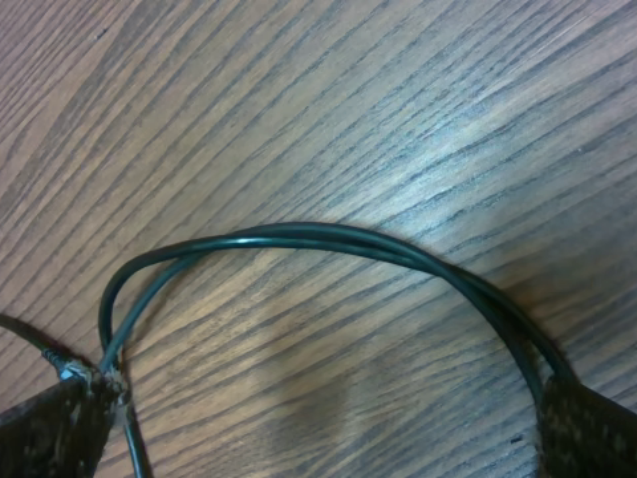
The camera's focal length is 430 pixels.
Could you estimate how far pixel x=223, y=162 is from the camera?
~167 mm
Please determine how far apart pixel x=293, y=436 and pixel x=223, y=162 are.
~106 mm
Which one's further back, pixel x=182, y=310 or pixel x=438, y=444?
pixel x=182, y=310
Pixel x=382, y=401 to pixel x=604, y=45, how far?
~129 mm
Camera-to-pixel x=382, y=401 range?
~146 mm
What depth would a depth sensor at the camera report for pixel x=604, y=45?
~121 mm
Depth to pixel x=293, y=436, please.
~158 mm
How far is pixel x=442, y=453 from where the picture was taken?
~139 mm
